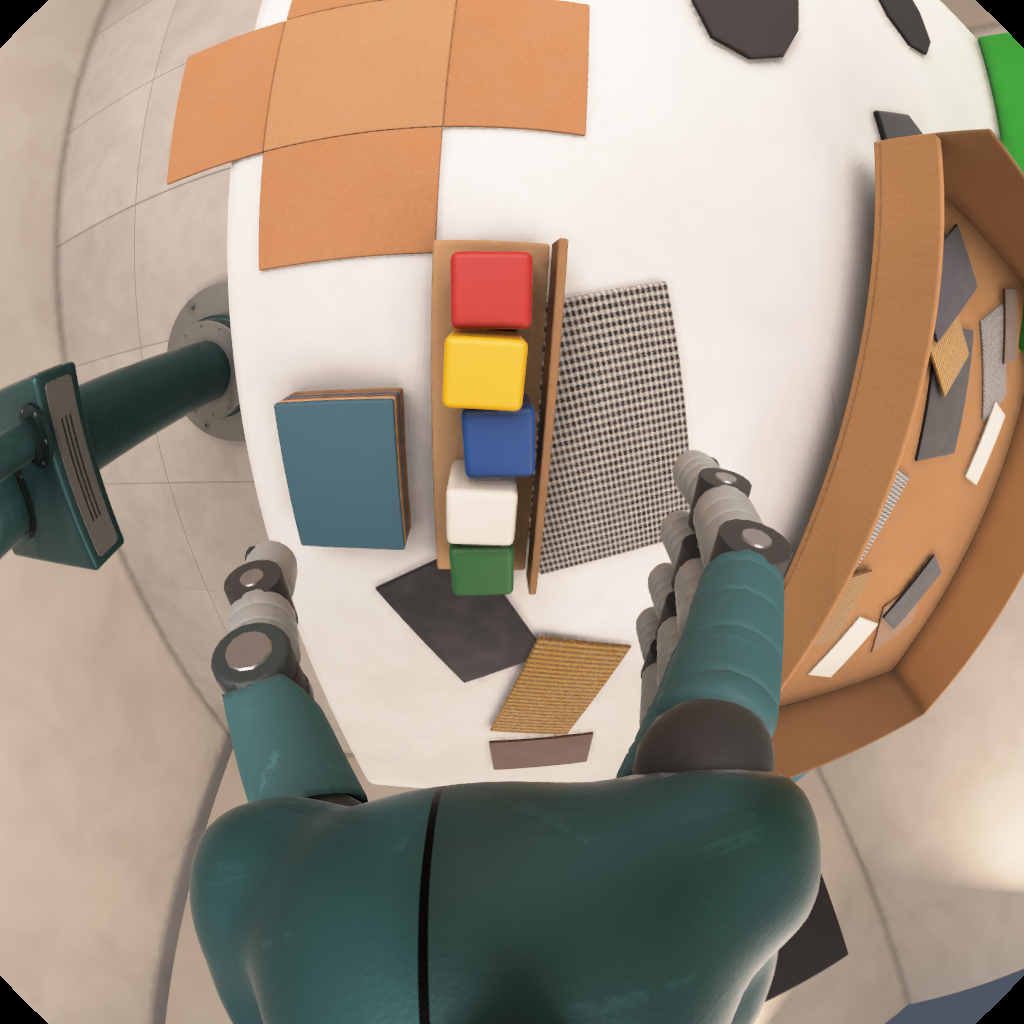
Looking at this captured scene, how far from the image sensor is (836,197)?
0.910 ft

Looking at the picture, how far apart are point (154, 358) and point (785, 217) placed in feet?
3.67

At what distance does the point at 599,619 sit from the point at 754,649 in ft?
1.73

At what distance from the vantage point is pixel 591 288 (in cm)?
34.7

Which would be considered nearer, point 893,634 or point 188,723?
point 893,634

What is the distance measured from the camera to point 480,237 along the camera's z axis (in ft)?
1.04

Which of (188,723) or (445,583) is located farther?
(188,723)

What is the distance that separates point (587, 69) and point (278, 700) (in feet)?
1.62

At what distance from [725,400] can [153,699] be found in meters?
2.47

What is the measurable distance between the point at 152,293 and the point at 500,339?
1.37 m

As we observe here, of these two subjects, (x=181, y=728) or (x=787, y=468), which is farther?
(x=181, y=728)

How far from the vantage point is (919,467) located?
400mm

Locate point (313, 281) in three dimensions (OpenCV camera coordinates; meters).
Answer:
(-0.189, -0.220, 0.324)

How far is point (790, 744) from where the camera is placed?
57.5 cm

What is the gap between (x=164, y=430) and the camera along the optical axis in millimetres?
1056

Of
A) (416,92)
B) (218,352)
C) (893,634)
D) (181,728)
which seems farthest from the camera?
(181,728)

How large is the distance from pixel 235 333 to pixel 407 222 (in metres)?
0.21

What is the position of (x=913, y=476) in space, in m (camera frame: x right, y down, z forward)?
(0.589, -0.052, 0.407)

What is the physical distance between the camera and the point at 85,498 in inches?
13.89

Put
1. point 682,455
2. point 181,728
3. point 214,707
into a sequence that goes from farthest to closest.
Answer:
point 214,707 > point 181,728 > point 682,455

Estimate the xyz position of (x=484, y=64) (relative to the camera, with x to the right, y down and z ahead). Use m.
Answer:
(-0.025, -0.410, 0.221)

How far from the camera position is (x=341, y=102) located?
0.23 meters

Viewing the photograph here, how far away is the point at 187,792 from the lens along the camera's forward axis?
1.43 meters
